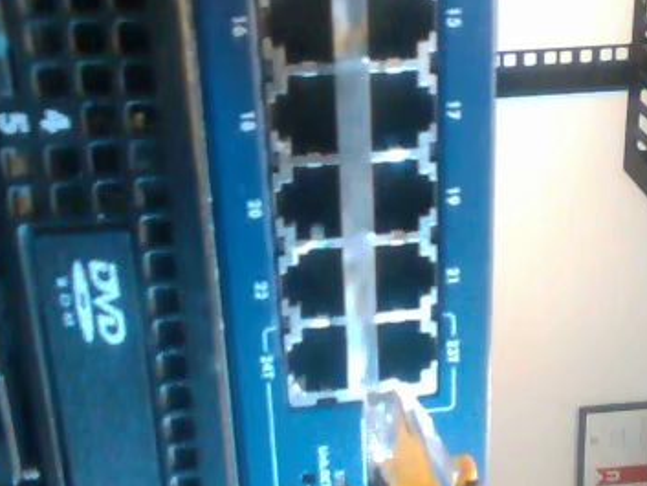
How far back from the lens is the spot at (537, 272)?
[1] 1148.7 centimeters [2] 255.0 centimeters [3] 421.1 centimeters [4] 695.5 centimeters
2
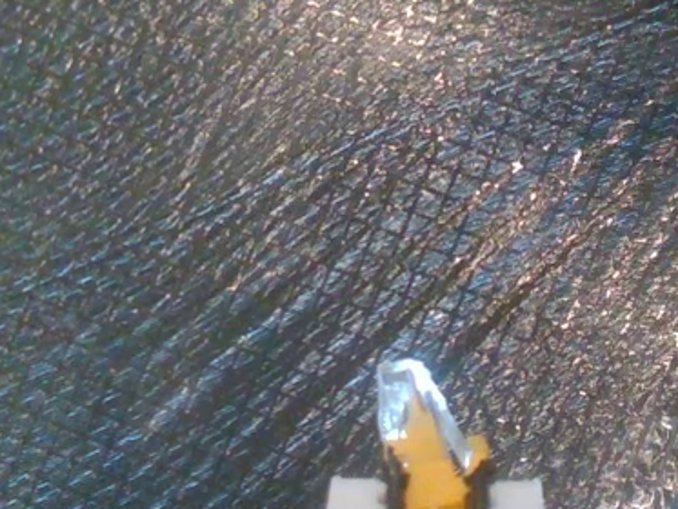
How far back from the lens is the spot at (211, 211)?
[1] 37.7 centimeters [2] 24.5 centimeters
1
